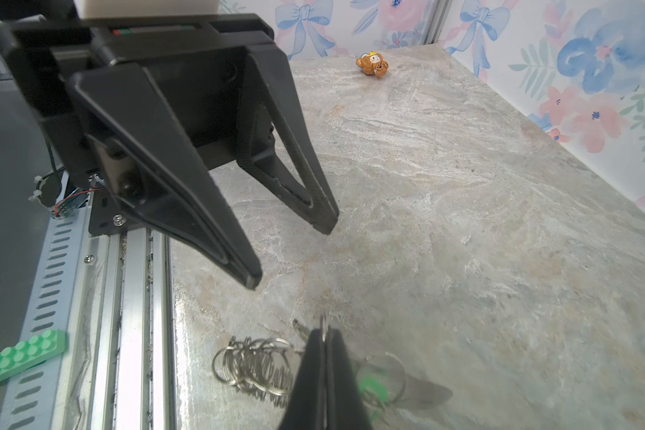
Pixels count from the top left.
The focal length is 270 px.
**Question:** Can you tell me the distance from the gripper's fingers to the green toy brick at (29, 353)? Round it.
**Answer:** About 33 centimeters.

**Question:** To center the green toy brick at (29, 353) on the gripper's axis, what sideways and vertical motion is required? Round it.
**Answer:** 28 centimeters to the left / 15 centimeters down.

